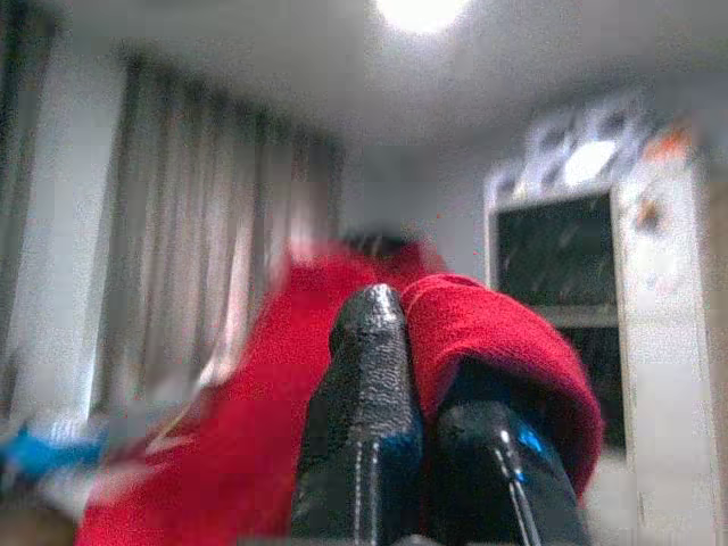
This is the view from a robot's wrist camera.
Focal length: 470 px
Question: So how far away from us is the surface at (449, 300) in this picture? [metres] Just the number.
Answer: 0.074

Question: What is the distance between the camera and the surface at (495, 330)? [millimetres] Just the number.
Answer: 65

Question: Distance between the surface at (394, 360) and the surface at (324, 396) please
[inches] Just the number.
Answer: 0.4

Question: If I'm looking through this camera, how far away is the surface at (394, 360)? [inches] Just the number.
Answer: 2.5

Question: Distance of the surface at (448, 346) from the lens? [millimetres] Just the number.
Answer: 64

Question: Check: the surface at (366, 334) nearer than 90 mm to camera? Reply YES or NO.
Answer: YES

